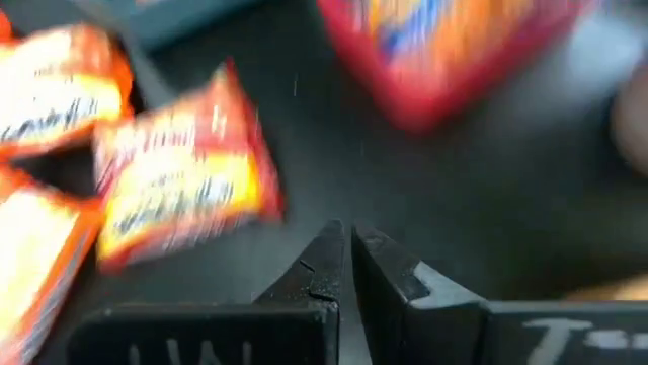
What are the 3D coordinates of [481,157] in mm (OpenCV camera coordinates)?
(108, -16, 229)

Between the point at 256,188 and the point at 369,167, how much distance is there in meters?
0.080

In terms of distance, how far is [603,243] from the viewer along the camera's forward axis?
0.203 meters

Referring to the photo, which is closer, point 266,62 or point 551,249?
point 551,249

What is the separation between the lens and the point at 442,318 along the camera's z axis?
0.048m

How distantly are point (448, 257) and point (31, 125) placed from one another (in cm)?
31.5

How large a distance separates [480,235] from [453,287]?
6.59 inches

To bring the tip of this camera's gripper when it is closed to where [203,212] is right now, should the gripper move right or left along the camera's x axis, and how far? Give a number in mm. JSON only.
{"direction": "left", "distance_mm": 88}

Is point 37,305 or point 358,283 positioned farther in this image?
point 37,305

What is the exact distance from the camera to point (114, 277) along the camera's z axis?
0.795 feet

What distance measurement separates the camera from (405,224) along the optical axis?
8.80 inches

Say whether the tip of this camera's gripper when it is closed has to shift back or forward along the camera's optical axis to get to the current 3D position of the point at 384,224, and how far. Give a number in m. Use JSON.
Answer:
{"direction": "forward", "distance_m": 0.117}

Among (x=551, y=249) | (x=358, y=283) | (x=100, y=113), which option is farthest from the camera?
(x=100, y=113)

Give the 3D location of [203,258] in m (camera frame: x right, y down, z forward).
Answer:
(-0.087, 0.054, 0.237)

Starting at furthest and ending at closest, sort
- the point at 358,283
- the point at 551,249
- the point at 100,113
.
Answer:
1. the point at 100,113
2. the point at 551,249
3. the point at 358,283

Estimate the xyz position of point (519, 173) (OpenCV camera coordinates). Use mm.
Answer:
(130, -5, 222)

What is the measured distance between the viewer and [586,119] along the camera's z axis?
0.226 meters

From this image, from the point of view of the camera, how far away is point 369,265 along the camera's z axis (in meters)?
0.082

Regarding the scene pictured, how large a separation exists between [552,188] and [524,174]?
0.72 inches

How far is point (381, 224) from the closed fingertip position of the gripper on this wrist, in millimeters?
120

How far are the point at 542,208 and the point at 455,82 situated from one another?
0.323 feet

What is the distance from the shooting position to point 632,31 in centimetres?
23.8

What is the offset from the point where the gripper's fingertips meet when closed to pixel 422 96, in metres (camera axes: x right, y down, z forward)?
(0.052, -0.072, 0.103)

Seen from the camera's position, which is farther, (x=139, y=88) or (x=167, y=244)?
(x=139, y=88)

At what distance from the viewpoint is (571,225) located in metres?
0.208

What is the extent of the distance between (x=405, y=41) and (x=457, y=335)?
200mm

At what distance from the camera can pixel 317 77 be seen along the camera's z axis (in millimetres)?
266
